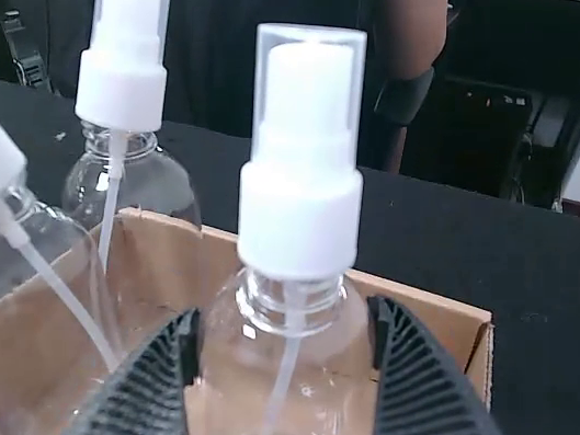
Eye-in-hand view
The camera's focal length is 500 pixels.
[request] Find the distance between the surface at (150,427) and the camera.
A. 32.7 centimetres
B. 63.1 centimetres
C. 8.8 centimetres
D. 16.9 centimetres
[reply] C
[request] Find the distance between the surface at (241,14) and the camera.
A. 20.5 centimetres
B. 34.0 centimetres
C. 12.4 centimetres
D. 56.3 centimetres
[reply] D
[request] Find the distance between the surface at (480,93) and the camera.
A. 156.3 centimetres
B. 245.5 centimetres
[reply] A
[request] Find the distance between the surface at (247,14) and the camera.
A. 105.7 centimetres
B. 30.1 centimetres
C. 16.1 centimetres
D. 56.4 centimetres
[reply] D
[request] Find the distance between the surface at (493,73) and the camera.
A. 76.4 centimetres
B. 37.9 centimetres
C. 153.8 centimetres
D. 18.8 centimetres
[reply] C
